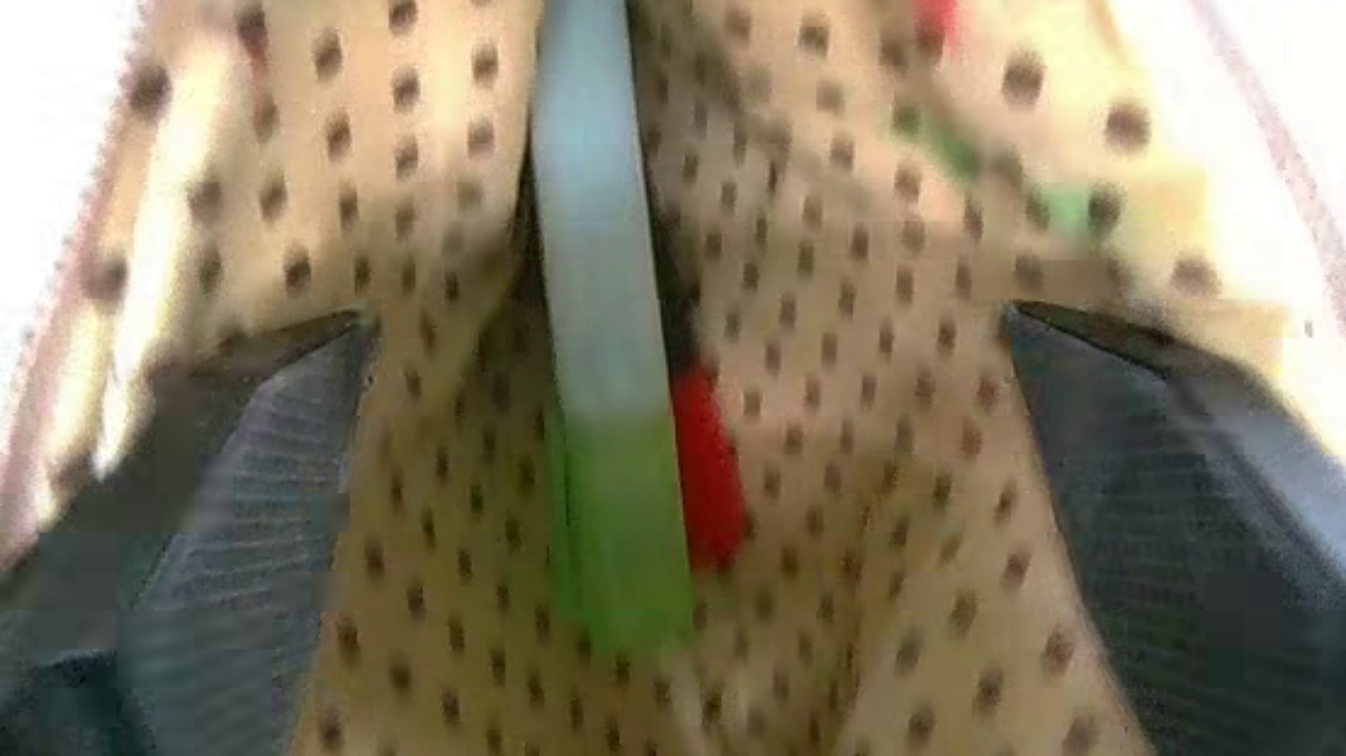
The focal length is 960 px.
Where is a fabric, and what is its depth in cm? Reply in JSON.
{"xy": [890, 151], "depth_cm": 11.9}
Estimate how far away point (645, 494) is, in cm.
14.9
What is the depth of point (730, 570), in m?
0.174
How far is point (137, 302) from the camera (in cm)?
7.7
